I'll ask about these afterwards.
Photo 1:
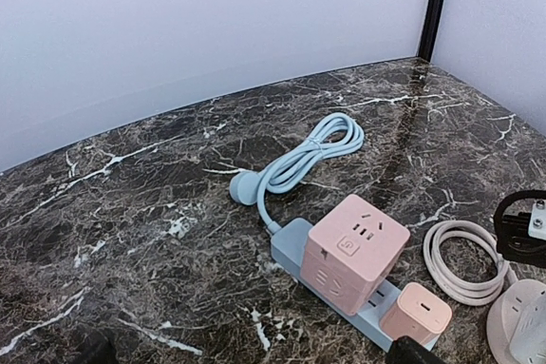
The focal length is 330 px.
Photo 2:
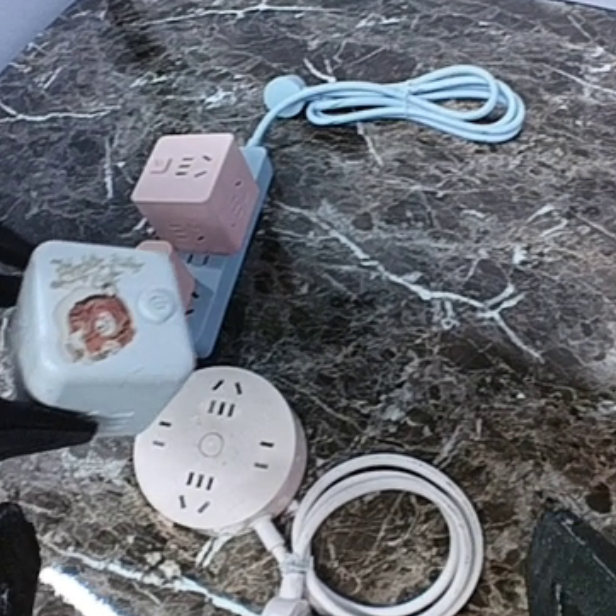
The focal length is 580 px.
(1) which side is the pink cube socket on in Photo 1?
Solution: Right.
